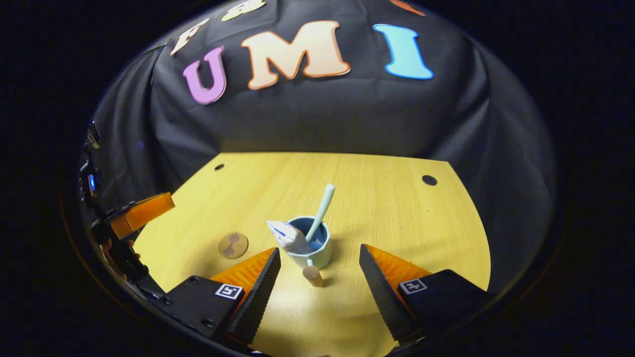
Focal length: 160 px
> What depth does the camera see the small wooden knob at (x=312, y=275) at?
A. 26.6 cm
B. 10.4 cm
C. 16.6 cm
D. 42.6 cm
C
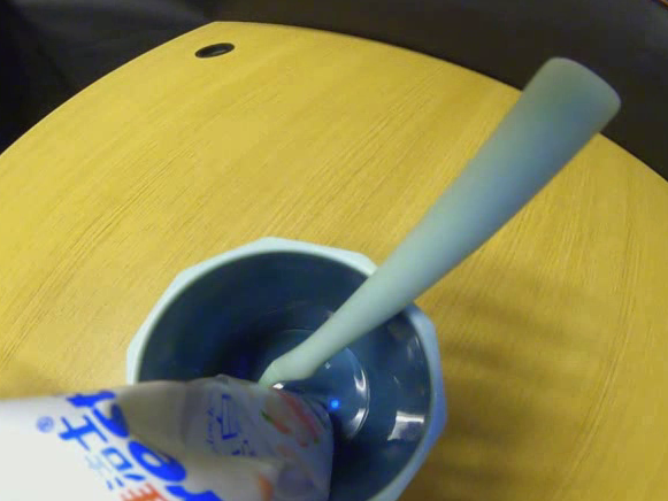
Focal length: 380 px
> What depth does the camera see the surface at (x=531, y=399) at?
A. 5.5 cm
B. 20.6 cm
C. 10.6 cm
B
